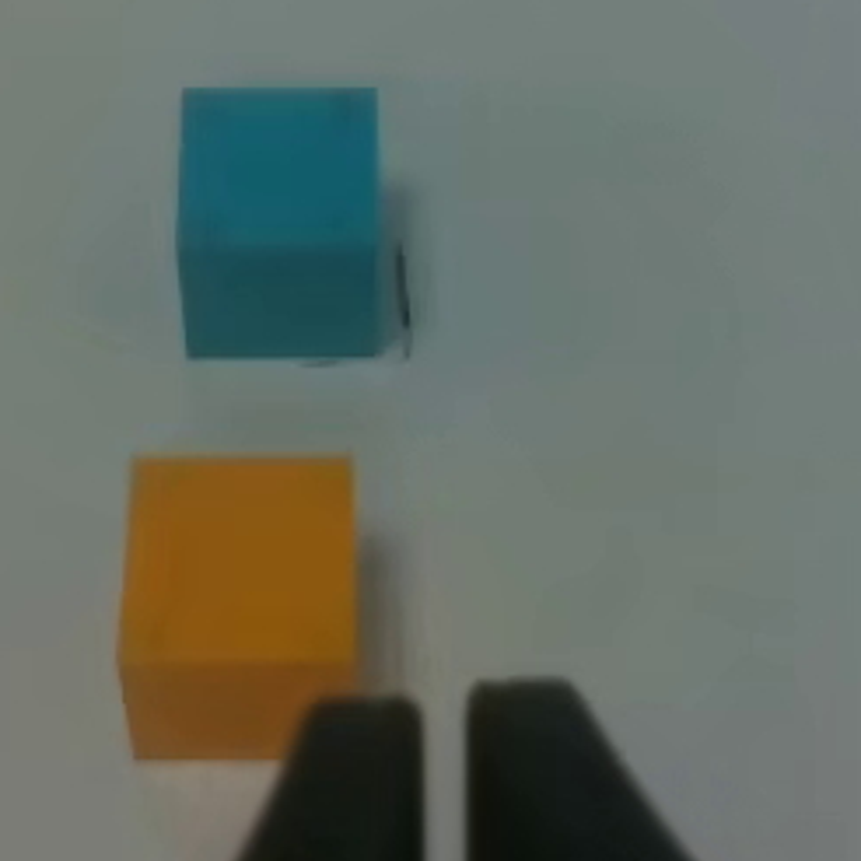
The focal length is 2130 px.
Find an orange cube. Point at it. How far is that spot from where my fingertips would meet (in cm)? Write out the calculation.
Where the fingertips would meet: at (398, 790), depth ~ 12.0 cm
Orange cube: at (236, 603), depth ~ 36.5 cm
Forward = object depth - fingertip depth = 36.5 - 12.0 = 24.5 cm
Right of the fingertips ~ -2.3 cm
Down from the fingertips ~ 2.9 cm
Total distance = sqrt(forward**2 + right**2 + down**2) = sqrt(24.5**2 + (-2.3)**2 + 2.9**2) = 24.8 cm
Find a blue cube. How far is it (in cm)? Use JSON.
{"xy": [281, 222], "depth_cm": 41.6}
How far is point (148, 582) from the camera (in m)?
0.368
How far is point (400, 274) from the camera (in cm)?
45.8
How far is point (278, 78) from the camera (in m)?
0.493
